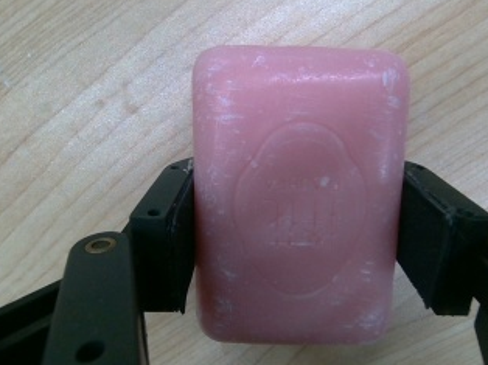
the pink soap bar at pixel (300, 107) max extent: 0.07 m
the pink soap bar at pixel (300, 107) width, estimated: 0.05 m
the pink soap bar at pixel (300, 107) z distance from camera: 0.07 m
